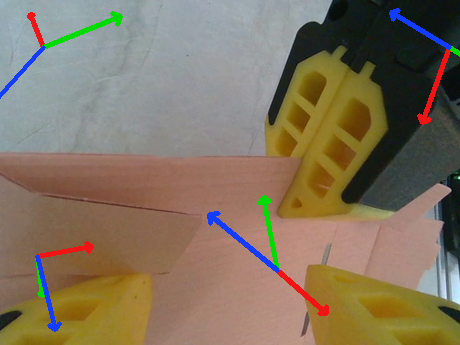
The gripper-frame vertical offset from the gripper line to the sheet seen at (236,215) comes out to 1.4 centimetres up.
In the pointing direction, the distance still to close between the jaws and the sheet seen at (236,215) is 1.6 centimetres.
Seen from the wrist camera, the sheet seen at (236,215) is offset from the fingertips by 0.3 centimetres to the right.
